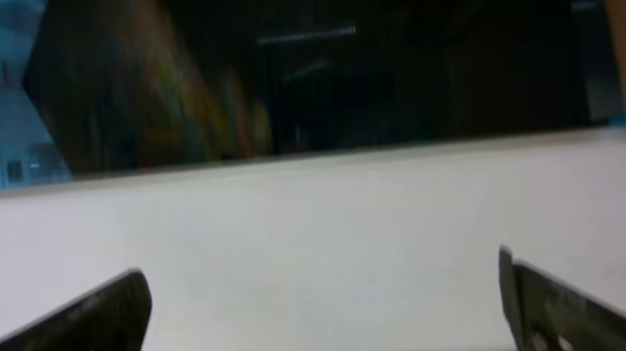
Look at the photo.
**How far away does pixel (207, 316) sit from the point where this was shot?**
about 0.663 meters

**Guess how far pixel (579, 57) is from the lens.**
about 0.585 meters

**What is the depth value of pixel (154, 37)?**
about 0.667 meters

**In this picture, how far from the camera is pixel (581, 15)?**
about 0.583 meters

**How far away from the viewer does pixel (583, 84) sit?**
about 0.585 meters

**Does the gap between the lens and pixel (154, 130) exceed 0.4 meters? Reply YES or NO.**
YES

